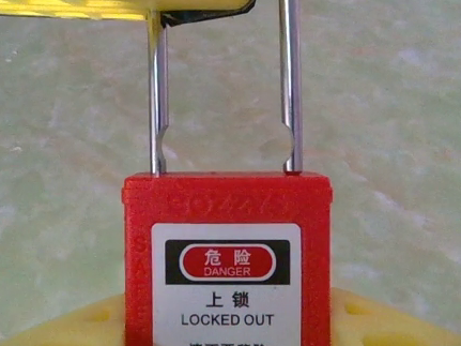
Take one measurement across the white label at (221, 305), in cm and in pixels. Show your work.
Actual span: about 2.6 cm
Endpoints: (153, 305), (300, 305)
Apparent span = 300 - 153 = 147 px
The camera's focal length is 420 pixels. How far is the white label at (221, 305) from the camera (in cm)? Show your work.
Distance from the camera = focal length * actual span / apparent span = 420 * 2.6 / 147 = 7.4 cm
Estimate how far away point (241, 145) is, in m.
0.308
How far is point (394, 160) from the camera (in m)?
0.289
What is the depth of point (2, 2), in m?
0.073
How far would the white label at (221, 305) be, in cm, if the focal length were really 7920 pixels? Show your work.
Distance from the camera = focal length * actual span / apparent span = 7920 * 2.6 / 147 = 140.1 cm
